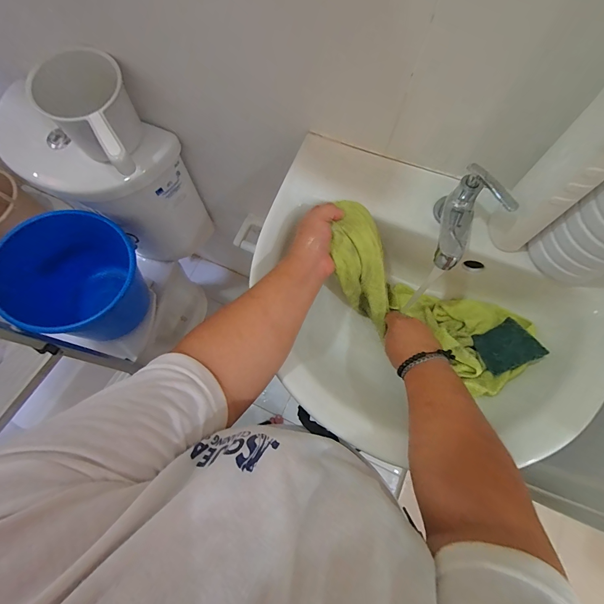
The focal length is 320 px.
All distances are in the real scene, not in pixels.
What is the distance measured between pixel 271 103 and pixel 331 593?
74.6 cm

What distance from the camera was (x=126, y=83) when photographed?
549 millimetres

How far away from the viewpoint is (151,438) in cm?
22.5

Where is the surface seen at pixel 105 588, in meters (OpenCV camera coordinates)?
(-0.090, 0.131, 0.148)

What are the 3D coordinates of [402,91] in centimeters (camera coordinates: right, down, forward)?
(11.9, -24.8, 37.6)

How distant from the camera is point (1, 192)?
1193 mm

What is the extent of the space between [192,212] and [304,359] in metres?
0.564

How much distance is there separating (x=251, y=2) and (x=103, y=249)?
63.3 centimetres

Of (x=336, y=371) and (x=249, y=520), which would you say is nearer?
(x=249, y=520)

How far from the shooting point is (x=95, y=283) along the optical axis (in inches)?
33.91

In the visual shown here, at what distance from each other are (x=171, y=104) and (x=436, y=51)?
0.490m

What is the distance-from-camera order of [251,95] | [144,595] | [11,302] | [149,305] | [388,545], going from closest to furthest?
[144,595] → [388,545] → [251,95] → [11,302] → [149,305]

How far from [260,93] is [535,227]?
0.552m

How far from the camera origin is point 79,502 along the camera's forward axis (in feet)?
0.532

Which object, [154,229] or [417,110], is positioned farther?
[154,229]

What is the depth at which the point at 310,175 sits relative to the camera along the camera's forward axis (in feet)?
1.528

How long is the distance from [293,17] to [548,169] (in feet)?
1.799

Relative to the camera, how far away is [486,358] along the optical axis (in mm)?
447

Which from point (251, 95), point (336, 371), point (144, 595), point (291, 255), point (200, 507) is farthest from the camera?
point (251, 95)

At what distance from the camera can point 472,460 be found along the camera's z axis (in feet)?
0.914

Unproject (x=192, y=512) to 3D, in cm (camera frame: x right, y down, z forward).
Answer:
(-6.4, 12.4, 19.0)

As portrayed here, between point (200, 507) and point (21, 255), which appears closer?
point (200, 507)

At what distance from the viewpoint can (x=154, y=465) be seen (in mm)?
215
